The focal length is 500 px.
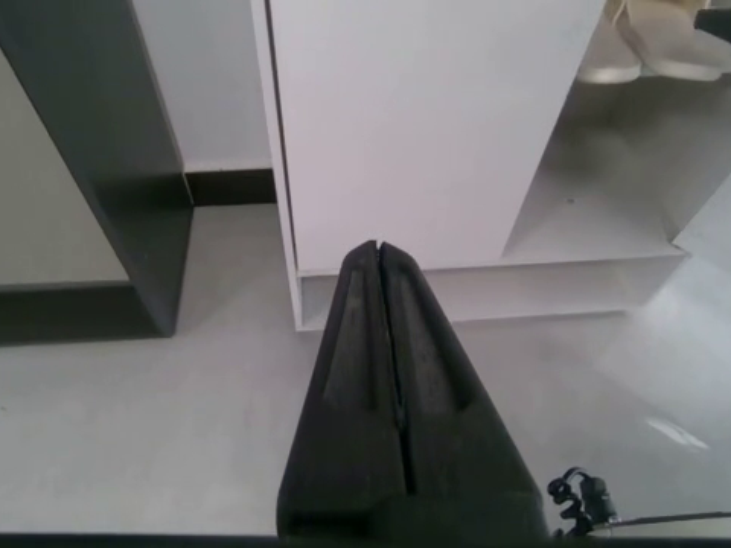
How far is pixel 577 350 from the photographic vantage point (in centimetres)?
72.9

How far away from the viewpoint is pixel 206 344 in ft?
2.300

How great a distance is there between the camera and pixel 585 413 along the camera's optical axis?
678 mm

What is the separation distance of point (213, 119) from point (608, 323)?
0.672 meters

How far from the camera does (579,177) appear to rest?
72.5 cm

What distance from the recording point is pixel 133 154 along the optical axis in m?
0.588

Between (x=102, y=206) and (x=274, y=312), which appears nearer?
(x=102, y=206)

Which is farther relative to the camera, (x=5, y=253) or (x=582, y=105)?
(x=582, y=105)

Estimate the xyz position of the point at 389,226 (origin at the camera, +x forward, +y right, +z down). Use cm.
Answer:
(55.9, 2.5, -5.3)

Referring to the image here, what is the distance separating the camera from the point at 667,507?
616 millimetres

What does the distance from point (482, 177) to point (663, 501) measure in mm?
462

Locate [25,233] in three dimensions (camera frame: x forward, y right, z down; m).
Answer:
(0.504, -0.361, -0.043)

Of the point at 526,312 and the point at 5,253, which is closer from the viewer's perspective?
the point at 5,253

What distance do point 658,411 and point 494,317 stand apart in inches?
9.69

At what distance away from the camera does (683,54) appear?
0.490 metres

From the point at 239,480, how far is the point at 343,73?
0.478 m

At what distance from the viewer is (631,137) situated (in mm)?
745

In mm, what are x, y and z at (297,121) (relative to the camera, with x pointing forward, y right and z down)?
(439, -61, -135)

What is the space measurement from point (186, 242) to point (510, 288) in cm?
51.6

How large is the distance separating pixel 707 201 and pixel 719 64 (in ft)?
0.563

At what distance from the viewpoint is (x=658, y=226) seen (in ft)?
2.218
